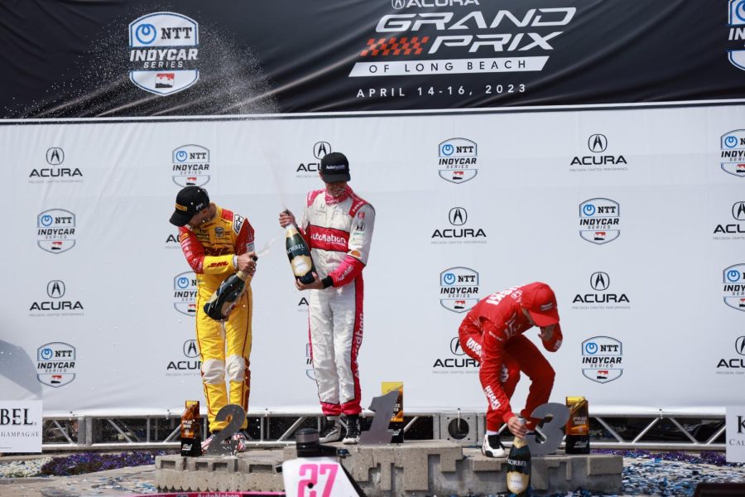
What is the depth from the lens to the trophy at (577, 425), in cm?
1077.3
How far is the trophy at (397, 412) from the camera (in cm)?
1079.7
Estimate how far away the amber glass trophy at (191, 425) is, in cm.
1078.1
